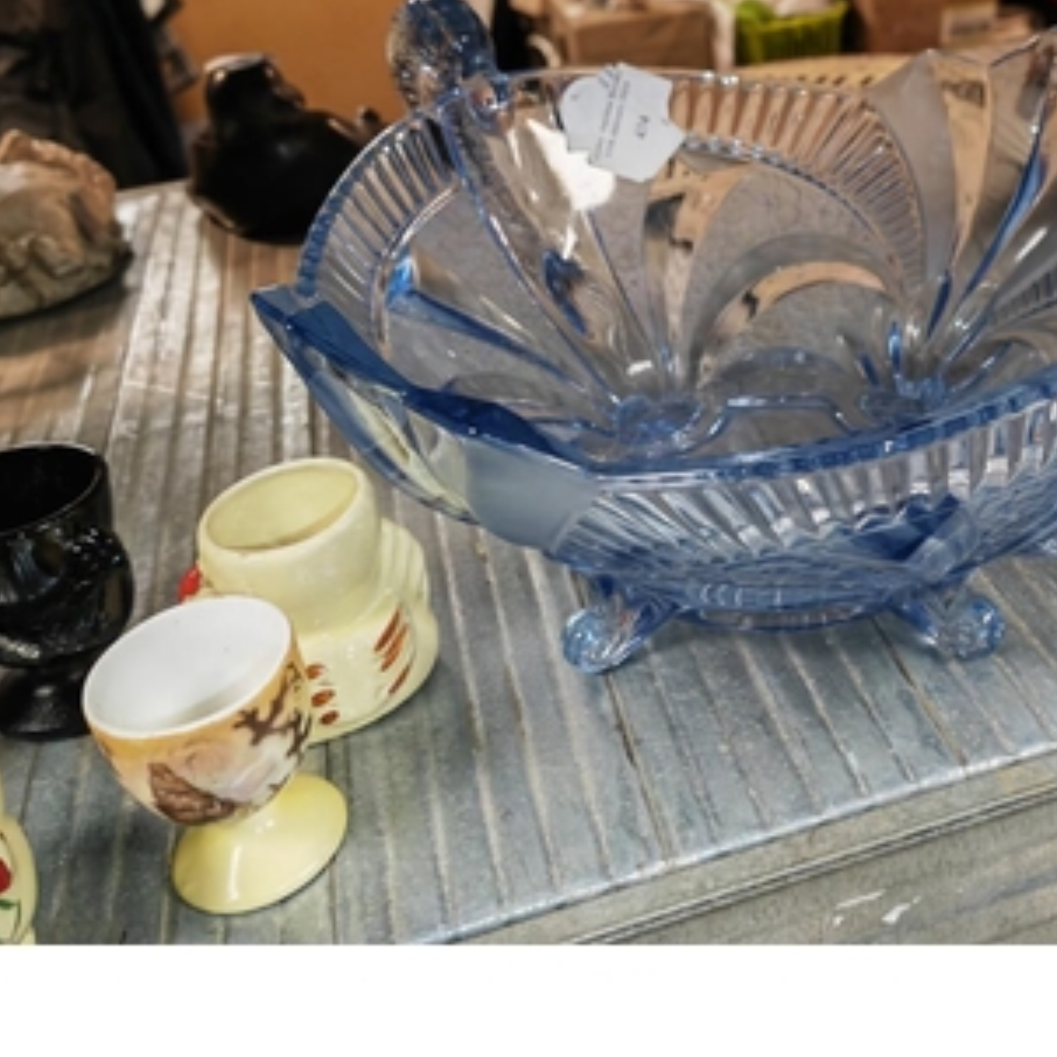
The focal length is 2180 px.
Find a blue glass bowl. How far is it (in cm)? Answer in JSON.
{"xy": [845, 330], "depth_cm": 61.1}
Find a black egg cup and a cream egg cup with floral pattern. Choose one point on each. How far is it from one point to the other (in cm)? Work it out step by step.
Black egg cup: pixel (26, 575), depth ≈ 50.4 cm
Cream egg cup with floral pattern: pixel (218, 750), depth ≈ 45.9 cm
Offset in the image plane ≈ 6.4 cm
Depth offset = 50.4 - 45.9 = 4.5 cm
Distance = √(offset in the image plane² + depth offset²) = √(6.4² + 4.5²) = 7.8 cm
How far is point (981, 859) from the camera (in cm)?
49.8
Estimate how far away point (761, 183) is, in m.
0.622
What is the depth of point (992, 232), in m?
0.605
